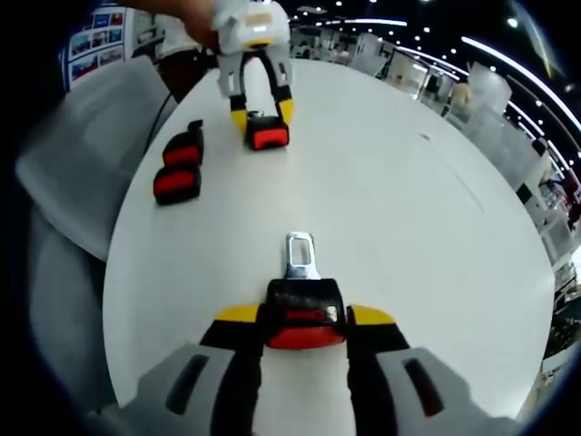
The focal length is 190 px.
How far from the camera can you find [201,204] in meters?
0.174

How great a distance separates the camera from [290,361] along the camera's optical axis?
10.4cm

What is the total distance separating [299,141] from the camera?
26.2 centimetres

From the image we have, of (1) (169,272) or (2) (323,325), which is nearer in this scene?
(2) (323,325)

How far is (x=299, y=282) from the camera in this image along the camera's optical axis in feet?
0.398

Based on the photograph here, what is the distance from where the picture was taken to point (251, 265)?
14.4cm

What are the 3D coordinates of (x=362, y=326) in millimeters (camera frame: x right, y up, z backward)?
(32, -50, -79)

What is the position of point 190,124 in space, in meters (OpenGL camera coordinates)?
(-0.189, 0.172, -0.269)

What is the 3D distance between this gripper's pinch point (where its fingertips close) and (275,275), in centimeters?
3.4

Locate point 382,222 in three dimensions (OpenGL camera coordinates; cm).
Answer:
(9.0, 0.0, -18.7)

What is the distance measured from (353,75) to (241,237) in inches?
47.85

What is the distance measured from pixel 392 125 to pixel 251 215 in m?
0.409

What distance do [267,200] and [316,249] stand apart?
0.069m

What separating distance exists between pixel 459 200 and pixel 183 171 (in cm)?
40.1

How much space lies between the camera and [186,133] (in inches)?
8.33

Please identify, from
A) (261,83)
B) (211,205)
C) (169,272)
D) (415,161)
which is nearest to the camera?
(169,272)

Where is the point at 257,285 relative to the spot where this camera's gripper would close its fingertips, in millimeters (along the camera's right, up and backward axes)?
(-34, 15, -10)

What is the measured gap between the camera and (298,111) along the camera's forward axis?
340 mm

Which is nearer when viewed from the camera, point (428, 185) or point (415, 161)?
point (428, 185)

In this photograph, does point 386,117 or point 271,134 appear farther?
point 386,117

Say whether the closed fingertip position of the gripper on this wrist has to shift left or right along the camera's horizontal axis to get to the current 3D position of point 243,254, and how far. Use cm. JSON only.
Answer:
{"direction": "left", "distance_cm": 4.7}

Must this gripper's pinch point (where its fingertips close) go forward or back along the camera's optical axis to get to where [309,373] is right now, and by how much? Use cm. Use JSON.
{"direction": "back", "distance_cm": 2.6}

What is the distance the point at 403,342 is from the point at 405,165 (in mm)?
282

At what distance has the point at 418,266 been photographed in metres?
0.158

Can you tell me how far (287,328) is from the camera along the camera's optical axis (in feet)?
0.315

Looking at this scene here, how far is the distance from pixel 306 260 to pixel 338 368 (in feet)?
0.293

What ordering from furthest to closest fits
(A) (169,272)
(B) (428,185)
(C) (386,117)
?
(C) (386,117) > (B) (428,185) > (A) (169,272)
